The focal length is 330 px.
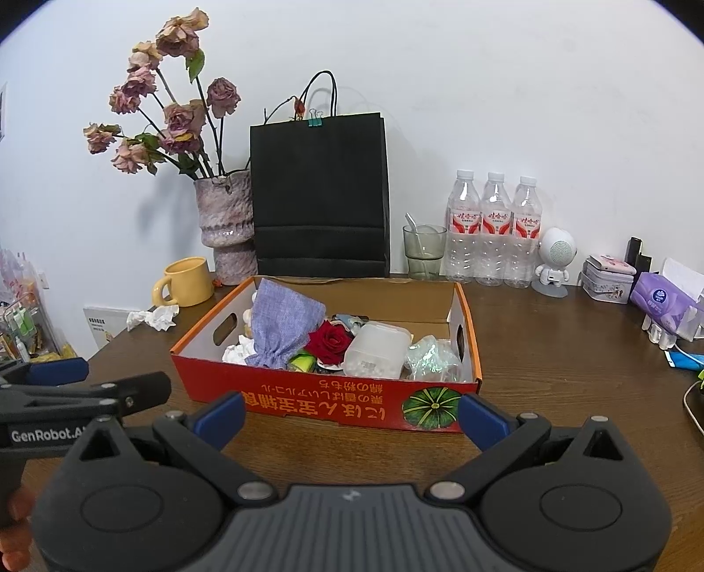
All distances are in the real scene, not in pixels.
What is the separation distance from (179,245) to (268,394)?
67.1 centimetres

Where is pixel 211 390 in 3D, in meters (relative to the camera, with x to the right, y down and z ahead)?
(-0.162, 0.084, 0.342)

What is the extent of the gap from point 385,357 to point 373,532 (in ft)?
1.025

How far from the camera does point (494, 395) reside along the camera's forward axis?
0.354 metres

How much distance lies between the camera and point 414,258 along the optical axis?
61.2 cm

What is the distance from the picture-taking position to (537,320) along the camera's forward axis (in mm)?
499

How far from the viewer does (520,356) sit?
0.415 m

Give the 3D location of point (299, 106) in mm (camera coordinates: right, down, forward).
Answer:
(-99, -392, 513)

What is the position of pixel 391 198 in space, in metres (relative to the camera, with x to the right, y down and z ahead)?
(0.079, -0.244, 0.638)

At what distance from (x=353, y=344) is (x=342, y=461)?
0.139m

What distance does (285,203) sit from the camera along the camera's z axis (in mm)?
572

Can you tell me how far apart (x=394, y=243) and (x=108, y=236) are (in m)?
0.912

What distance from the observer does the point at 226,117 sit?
60.6cm

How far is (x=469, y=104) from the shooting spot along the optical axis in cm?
50.6

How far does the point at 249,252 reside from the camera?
0.670 metres

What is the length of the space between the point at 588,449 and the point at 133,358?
573mm

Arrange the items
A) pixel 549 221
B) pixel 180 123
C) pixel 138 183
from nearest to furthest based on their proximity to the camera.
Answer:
1. pixel 180 123
2. pixel 549 221
3. pixel 138 183

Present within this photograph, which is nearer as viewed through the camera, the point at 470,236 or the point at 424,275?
the point at 470,236

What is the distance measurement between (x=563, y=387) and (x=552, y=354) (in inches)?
3.01

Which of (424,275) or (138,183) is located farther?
(138,183)

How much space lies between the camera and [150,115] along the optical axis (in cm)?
61.9

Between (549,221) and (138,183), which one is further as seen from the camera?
(138,183)

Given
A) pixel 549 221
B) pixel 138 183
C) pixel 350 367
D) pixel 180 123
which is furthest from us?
pixel 138 183
